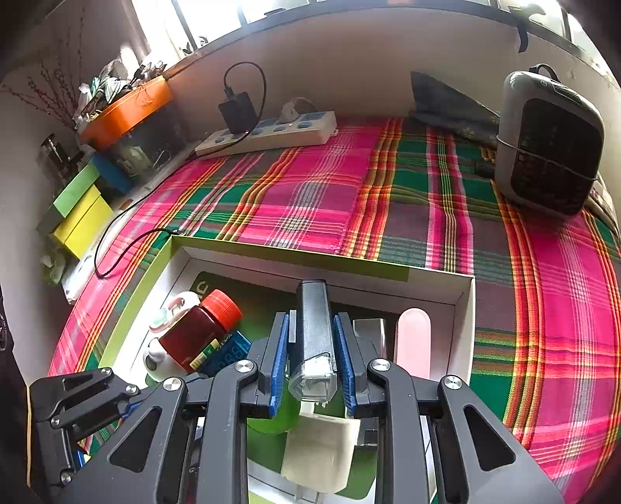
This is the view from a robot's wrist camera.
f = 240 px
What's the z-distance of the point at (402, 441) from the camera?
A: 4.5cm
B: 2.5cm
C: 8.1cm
A
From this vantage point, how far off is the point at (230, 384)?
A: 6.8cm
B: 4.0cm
A
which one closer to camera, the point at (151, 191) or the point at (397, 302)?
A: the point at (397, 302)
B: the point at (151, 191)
A
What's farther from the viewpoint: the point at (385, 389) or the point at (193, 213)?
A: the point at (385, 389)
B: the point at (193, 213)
B
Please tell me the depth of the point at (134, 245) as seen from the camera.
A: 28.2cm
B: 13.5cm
A
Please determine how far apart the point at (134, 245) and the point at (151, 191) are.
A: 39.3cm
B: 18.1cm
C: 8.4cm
B
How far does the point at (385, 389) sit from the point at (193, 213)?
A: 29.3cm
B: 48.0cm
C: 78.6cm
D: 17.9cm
A
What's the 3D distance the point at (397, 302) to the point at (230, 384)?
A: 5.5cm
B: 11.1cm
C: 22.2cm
B
